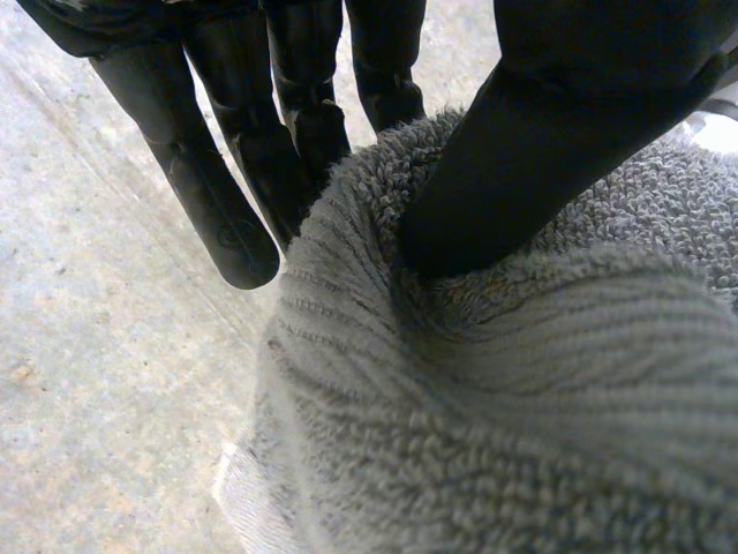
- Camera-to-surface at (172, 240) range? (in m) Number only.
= 0.695
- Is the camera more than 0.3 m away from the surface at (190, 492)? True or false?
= true
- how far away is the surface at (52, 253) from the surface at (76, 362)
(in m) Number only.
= 0.156
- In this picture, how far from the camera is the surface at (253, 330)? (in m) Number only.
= 0.721
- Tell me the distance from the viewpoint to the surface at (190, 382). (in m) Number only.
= 0.668
